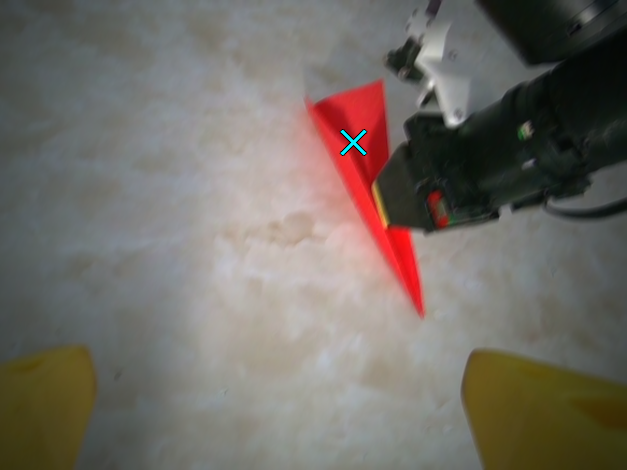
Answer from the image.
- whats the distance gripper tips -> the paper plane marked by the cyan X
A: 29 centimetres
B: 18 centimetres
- A
